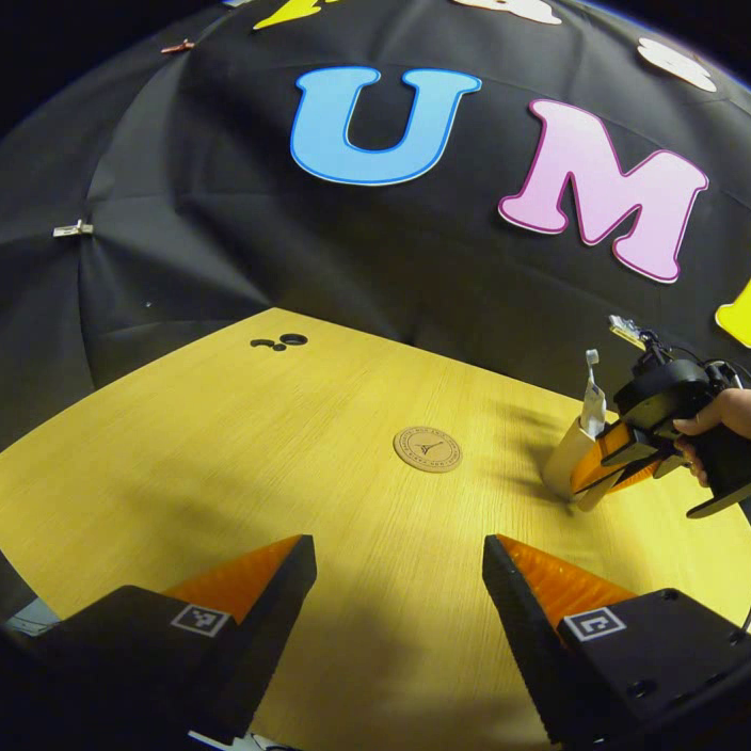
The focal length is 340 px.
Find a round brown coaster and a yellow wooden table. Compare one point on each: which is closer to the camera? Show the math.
Round brown coaster: pixel (427, 448), depth ≈ 42.7 cm
Yellow wooden table: pixel (203, 448), depth ≈ 32.8 cm
Depths: 32.8 < 42.7
Answer: yellow wooden table
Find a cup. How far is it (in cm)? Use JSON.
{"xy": [565, 461], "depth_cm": 39.2}
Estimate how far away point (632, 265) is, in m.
0.47
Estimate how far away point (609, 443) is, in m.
0.31
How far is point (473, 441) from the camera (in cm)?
46.3
